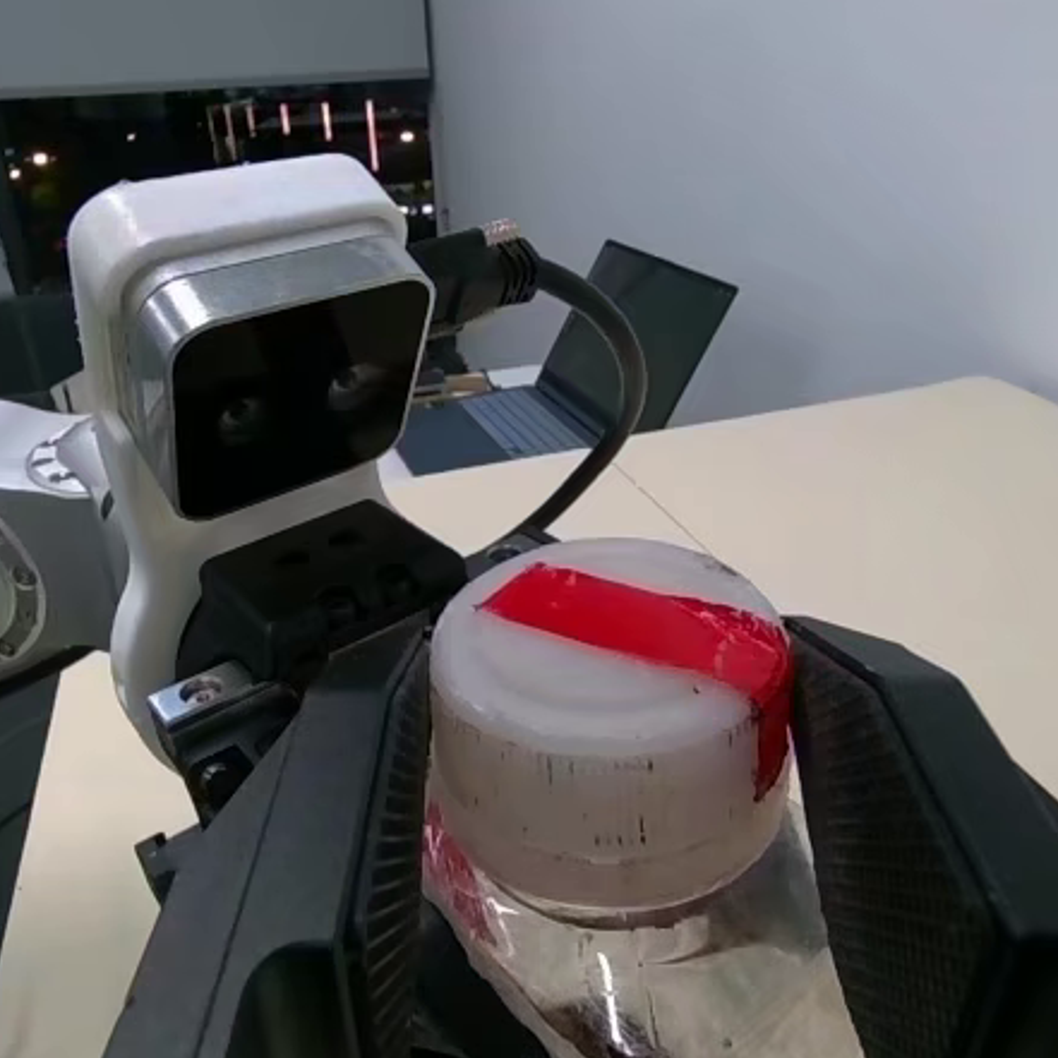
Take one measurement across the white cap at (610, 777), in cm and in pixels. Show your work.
True size ≈ 3.9 cm
Endpoints: (610, 540), (610, 908)
Size in pixels = 908 - 540 = 368 px
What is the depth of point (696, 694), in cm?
8.7
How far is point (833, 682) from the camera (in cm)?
8.4
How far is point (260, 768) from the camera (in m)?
0.072
